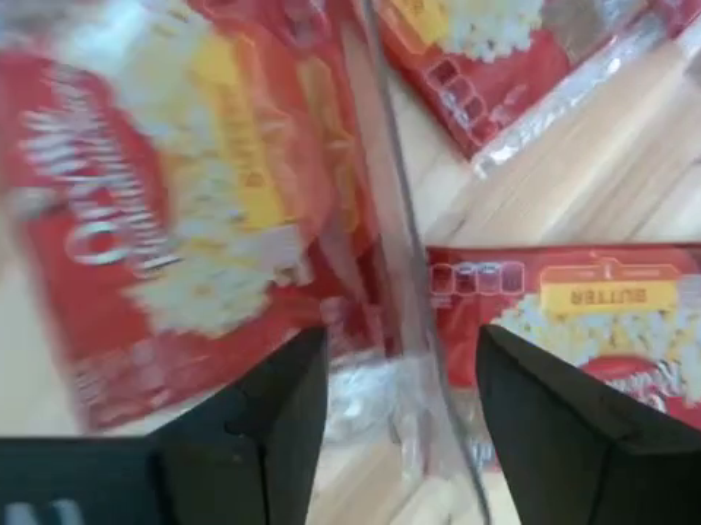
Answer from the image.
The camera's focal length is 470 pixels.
1. What is the depth value of pixel x=577, y=426, in inches? Leave out the unit.
2.5
2. Estimate the distance from the camera to pixel x=544, y=473. Report lengths in inches. Leave out the unit.
2.9
3. Work out how much farther pixel x=678, y=353 lies from the camera than pixel x=669, y=452 does. Report lengths in inches. Leave out the unit.
6.7
4. For this image, determine the depth of pixel x=406, y=444. Report lengths in inches. Leave out the unit.
9.0
